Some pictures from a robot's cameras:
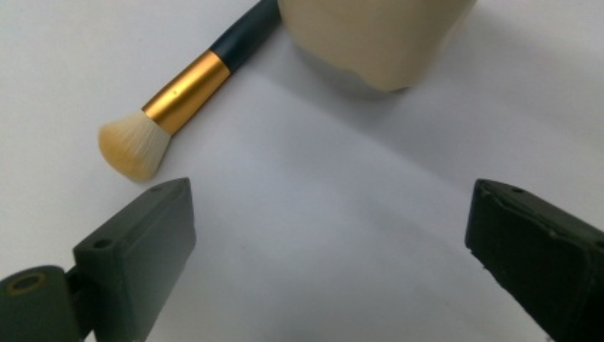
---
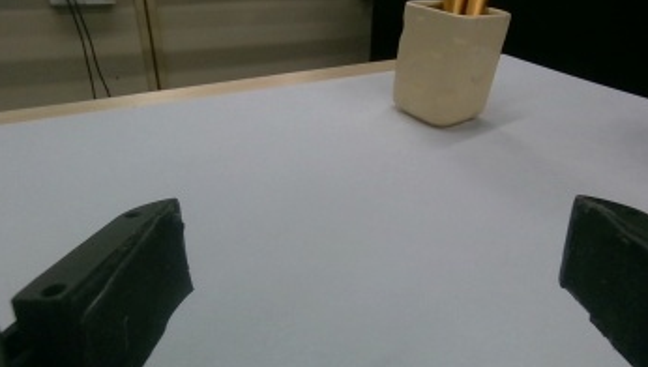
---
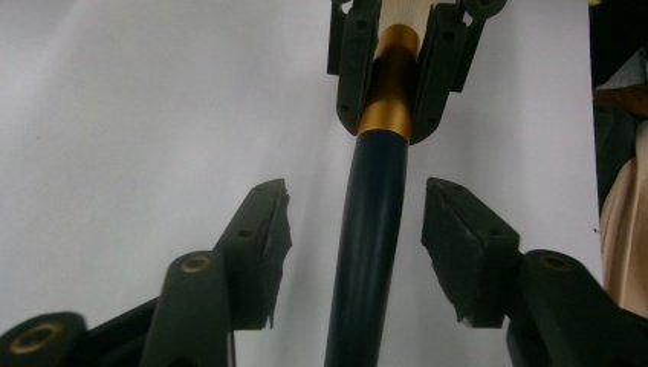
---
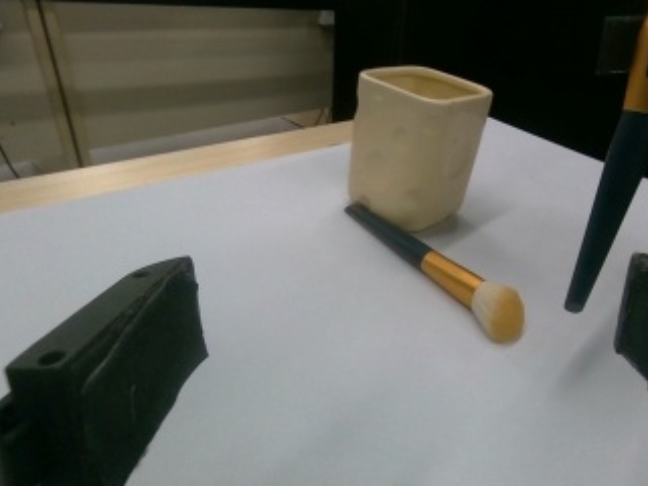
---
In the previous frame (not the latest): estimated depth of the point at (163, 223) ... 14.4cm.
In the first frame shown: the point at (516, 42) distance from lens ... 16.0cm.
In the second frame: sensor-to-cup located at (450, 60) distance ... 36.9cm.
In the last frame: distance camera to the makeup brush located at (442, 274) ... 28.5cm.
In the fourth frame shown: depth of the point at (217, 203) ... 36.3cm.
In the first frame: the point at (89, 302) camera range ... 6.1cm.
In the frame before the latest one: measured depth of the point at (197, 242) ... 14.3cm.
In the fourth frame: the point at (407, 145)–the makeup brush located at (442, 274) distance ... 9.2cm.
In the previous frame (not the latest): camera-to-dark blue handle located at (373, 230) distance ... 8.8cm.
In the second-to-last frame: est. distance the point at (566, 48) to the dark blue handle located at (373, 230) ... 20.0cm.
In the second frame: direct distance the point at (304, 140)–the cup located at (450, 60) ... 15.3cm.
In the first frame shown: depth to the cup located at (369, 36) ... 11.9cm.
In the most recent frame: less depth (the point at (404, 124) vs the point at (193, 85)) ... The point at (404, 124).
